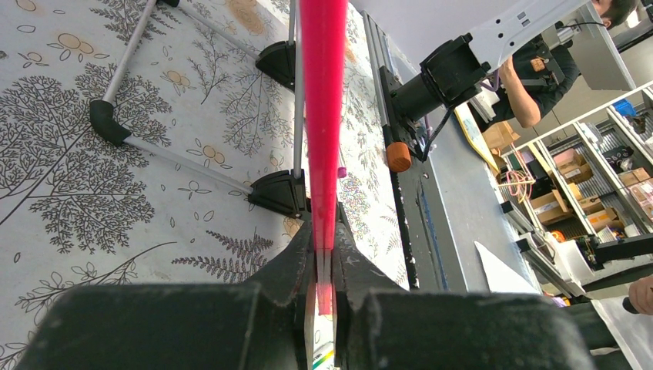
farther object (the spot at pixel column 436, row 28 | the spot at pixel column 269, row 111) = the spot at pixel column 436, row 28
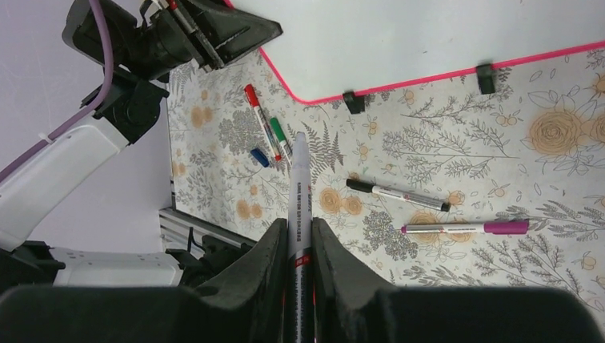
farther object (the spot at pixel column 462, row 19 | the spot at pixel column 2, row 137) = the spot at pixel column 2, row 137
